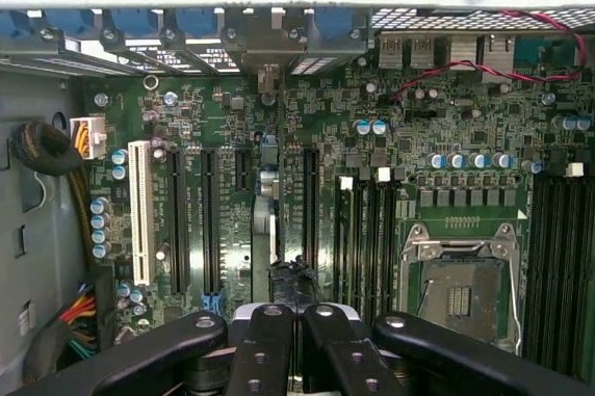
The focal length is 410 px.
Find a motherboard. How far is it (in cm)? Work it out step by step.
Location: (398, 193)
Edge pixels: (92, 197), (534, 197)
Size in the image = 534 - 92 = 442 px
True size ~ 27.4 cm
Depth = focal length * true size / size in the image = 410 * 27.4 / 442 = 25.4 cm
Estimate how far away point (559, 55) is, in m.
0.241
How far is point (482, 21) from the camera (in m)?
0.190
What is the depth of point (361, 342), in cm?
9.0
